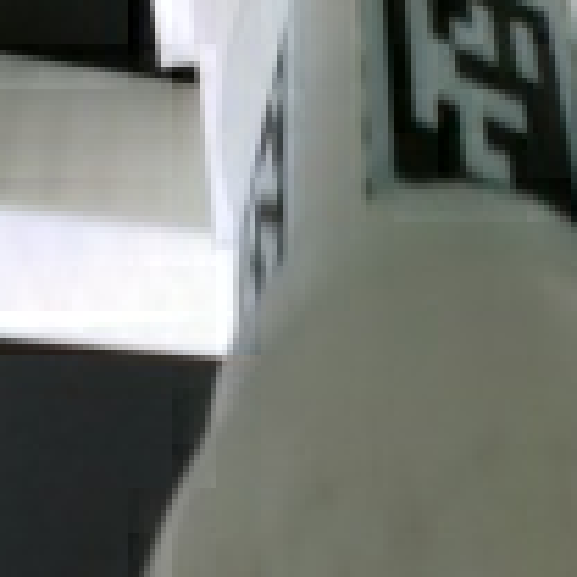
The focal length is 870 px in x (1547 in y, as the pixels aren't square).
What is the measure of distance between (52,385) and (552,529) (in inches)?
7.92

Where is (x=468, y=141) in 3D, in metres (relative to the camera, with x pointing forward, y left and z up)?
(0.082, -0.017, 0.008)

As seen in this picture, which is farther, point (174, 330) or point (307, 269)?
point (174, 330)

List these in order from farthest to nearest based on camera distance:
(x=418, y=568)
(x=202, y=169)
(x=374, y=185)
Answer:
(x=202, y=169) > (x=374, y=185) > (x=418, y=568)

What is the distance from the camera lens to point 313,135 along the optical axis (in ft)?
0.264

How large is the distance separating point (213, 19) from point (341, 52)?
0.043m

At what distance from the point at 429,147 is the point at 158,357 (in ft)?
0.538

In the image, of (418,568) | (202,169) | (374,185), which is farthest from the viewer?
(202,169)

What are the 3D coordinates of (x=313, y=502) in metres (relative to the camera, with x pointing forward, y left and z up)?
(0.056, -0.002, -0.008)

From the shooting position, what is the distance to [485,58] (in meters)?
0.087

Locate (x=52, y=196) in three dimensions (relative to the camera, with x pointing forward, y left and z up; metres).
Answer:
(0.180, 0.047, 0.010)

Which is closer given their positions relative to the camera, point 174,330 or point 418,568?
point 418,568

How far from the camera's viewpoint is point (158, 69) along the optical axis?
0.201 m

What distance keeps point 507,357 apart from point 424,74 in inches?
1.09

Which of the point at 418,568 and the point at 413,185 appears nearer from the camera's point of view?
the point at 418,568

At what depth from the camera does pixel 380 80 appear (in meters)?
0.081

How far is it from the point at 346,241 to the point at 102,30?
13.8cm

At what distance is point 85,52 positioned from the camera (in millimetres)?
199

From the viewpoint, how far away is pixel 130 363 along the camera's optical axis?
23.5cm

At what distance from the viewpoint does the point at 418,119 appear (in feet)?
0.264

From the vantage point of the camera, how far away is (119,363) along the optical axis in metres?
0.235

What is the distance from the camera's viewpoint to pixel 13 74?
0.195 meters
